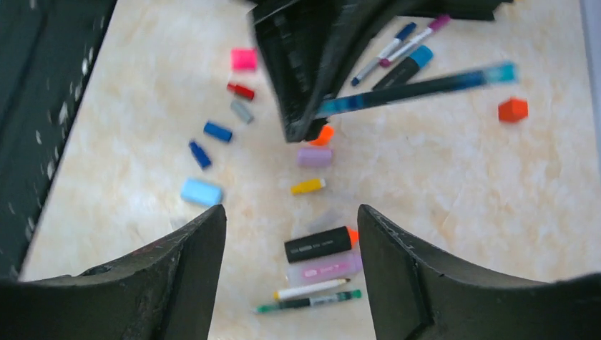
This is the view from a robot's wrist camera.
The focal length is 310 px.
> Checking: how far is pixel (6, 187) from my camera right now in cm?
31.5 centimeters.
> How far do you reckon pixel (418, 205) is from pixel (6, 187) in cm?
46.0 centimeters.
> Range to pixel (6, 200) in cm?
31.2 centimeters.
> Which is further off, pixel (91, 216) or pixel (418, 205)?
Pixel (418, 205).
> Say how far pixel (160, 131) is from pixel (91, 216). Give it in cm.
11.7 centimeters.
> Measure pixel (6, 200) to pixel (370, 283), straight line. Give it in cm.
37.9 centimeters.
> Which of pixel (160, 131) and pixel (370, 283) is the camera farther from?
Pixel (160, 131).
